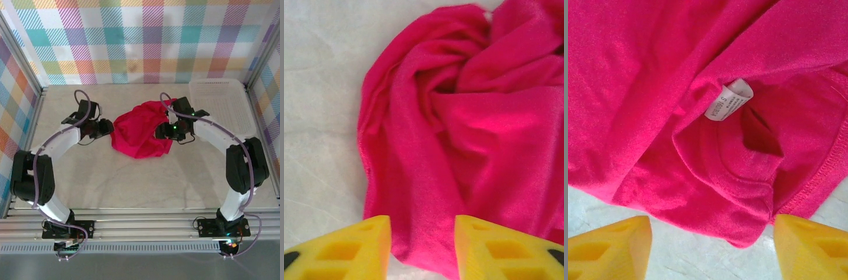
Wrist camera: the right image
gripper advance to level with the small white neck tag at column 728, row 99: 62 millimetres.
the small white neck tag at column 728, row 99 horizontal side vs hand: Right.
